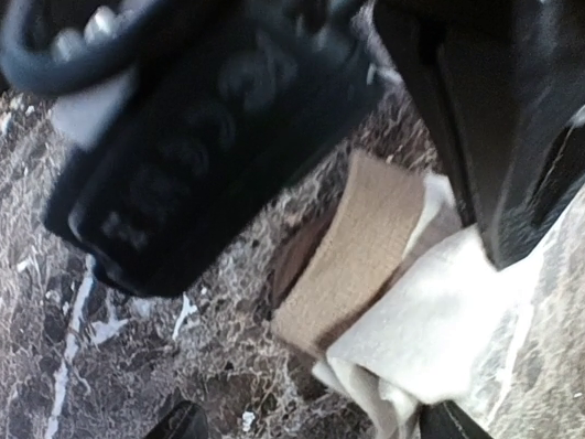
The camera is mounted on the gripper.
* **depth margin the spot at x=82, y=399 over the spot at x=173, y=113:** 94 millimeters
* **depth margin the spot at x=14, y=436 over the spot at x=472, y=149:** 62 millimeters
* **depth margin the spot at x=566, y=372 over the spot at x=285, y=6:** 79 millimeters
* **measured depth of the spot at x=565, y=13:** 34 millimeters
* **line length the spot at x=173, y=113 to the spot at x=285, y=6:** 16 millimeters
